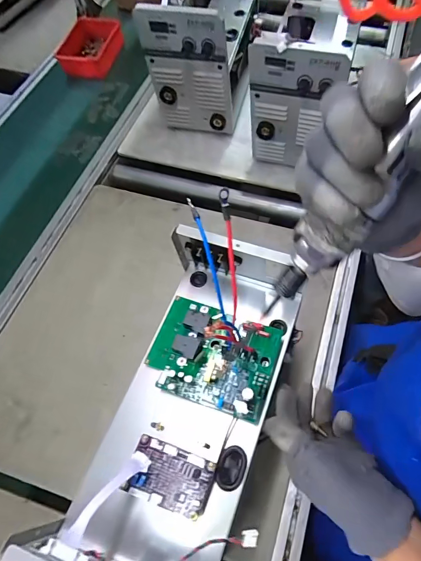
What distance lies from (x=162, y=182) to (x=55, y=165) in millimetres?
272

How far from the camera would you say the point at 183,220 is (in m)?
0.804

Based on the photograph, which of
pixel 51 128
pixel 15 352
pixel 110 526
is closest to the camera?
pixel 110 526

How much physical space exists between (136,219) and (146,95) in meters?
0.389

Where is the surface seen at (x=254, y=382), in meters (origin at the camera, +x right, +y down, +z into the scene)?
(0.058, 0.127, 0.424)

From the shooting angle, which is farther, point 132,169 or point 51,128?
point 51,128

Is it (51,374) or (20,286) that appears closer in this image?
(51,374)

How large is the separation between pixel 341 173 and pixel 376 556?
29.6cm

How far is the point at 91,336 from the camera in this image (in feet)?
2.329

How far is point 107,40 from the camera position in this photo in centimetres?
113.1

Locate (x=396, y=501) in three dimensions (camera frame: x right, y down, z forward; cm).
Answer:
(16.0, 18.8, 27.4)

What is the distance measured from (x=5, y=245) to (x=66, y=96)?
0.479 m

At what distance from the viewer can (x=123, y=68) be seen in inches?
41.15

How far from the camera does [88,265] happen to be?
0.790 meters

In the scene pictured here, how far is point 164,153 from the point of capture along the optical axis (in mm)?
903

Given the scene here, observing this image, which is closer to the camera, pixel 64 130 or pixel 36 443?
pixel 36 443

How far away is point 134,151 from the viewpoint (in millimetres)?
919

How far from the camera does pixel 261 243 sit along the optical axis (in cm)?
74.3

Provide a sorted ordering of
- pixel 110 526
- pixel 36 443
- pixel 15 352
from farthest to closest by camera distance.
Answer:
pixel 15 352 → pixel 36 443 → pixel 110 526

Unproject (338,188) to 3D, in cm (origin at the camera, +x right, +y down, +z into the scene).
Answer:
(7.4, -5.2, 18.9)

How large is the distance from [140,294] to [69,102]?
0.675 meters

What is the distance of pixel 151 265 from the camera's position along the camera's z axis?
761 mm

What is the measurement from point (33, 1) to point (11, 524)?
1.419 meters
